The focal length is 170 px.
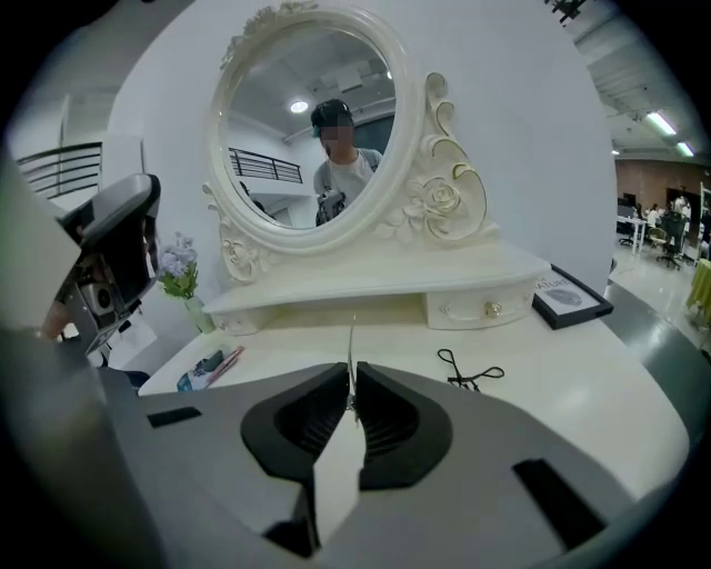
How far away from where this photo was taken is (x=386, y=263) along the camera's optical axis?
1.017 feet

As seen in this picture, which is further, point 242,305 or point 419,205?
point 242,305

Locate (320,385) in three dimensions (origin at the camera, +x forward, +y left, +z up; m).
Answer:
(0.075, 0.018, -0.051)

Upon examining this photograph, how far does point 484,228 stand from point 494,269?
119 millimetres

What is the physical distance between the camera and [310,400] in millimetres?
66

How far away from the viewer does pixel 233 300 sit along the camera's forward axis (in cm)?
36.3

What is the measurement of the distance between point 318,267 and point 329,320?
12.1 cm

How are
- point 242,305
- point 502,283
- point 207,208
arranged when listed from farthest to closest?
point 207,208
point 242,305
point 502,283

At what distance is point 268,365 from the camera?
0.26m

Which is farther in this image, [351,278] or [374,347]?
[351,278]

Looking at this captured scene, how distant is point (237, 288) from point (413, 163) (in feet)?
1.86

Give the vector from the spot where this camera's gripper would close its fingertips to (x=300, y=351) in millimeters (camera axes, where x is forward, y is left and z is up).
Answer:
(172, 94, -72)

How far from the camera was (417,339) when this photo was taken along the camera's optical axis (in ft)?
0.79

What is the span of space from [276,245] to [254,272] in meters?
0.13

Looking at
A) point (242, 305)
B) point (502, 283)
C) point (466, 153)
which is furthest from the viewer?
point (242, 305)

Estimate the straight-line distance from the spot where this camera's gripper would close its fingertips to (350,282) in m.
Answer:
0.17

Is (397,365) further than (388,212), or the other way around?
(388,212)

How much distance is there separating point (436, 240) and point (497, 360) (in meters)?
0.22

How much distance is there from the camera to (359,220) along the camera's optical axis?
30.2cm

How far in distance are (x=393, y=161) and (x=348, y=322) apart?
309 mm

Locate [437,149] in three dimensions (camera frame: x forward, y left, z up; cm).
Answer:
(22.2, -13.3, 22.0)

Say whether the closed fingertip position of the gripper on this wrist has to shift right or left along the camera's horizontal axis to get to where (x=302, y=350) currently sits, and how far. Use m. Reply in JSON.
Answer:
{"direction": "left", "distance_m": 0.090}

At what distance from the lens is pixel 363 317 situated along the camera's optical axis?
331mm

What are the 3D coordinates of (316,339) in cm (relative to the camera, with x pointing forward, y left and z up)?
(30.3, 7.7, -10.9)

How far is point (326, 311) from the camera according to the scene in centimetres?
38.6

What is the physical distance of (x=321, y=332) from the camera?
31.7 centimetres

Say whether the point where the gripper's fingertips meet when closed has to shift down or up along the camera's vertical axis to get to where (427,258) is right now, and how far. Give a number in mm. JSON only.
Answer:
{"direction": "up", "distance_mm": 94}
